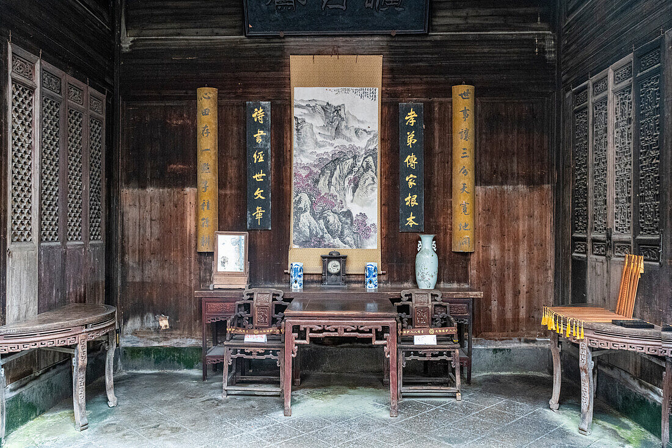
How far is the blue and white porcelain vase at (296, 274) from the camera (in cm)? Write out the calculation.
Edge pixels: (296, 262), (296, 289)
Real size ~ 26.8 cm
Size in the image = 289 - 262 = 27 px
Focal length ~ 480 px
Distance from the camera = focal length * real size / size in the image = 480 * 26.8 / 27 = 476.4 cm
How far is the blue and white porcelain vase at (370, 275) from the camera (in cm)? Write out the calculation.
Edge pixels: (371, 262), (371, 288)
Real size ~ 26.2 cm
Size in the image = 288 - 262 = 26 px
Distance from the camera = focal length * real size / size in the image = 480 * 26.2 / 26 = 483.7 cm
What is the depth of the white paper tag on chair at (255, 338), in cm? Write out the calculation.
Edge pixels: (243, 338), (267, 338)
Real size ~ 19.3 cm
Size in the image = 267 - 243 = 24 px
Distance from the camera = focal length * real size / size in the image = 480 * 19.3 / 24 = 386.0 cm
